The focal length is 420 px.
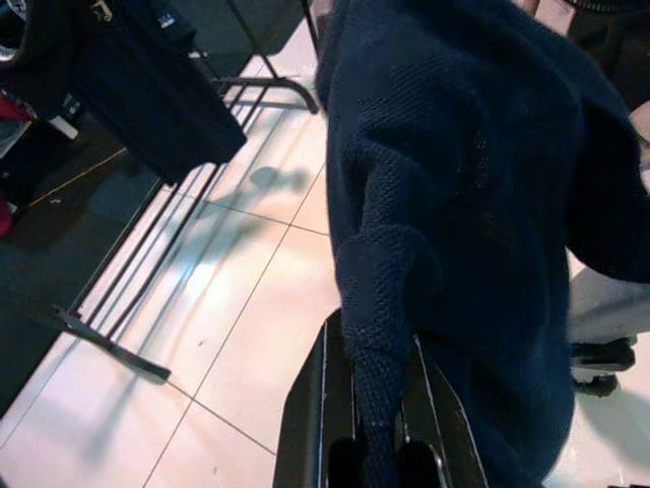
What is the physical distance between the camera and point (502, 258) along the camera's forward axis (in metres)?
0.111

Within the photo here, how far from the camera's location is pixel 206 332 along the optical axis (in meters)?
1.026

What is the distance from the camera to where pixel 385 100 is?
0.337 feet

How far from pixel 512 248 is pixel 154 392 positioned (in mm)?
1073

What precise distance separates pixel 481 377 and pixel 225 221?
1.123 meters

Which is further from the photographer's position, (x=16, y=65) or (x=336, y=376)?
(x=16, y=65)

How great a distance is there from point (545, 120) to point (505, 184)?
0.023 m

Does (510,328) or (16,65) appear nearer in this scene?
(510,328)

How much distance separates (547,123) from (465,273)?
53 millimetres

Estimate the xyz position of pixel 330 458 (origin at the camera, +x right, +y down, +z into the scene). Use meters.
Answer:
(0.000, 0.032, 0.062)

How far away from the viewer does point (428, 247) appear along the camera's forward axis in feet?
0.277

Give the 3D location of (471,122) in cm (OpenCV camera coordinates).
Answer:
(3.7, -3.1, 10.8)

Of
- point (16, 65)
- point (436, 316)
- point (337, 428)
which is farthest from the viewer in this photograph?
point (16, 65)

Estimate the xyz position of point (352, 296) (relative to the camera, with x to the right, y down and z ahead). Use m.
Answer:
(0.005, 0.010, 0.079)

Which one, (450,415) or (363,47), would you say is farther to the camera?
(363,47)

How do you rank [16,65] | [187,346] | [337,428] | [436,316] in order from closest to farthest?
[337,428], [436,316], [16,65], [187,346]

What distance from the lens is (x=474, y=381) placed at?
10.8 centimetres

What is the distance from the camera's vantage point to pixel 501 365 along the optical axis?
0.110 metres

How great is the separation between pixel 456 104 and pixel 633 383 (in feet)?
2.732

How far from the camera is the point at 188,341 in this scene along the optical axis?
103.3 cm

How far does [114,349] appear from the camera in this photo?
3.313 feet

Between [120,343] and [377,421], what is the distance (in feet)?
3.904

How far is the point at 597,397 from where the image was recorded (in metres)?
0.720
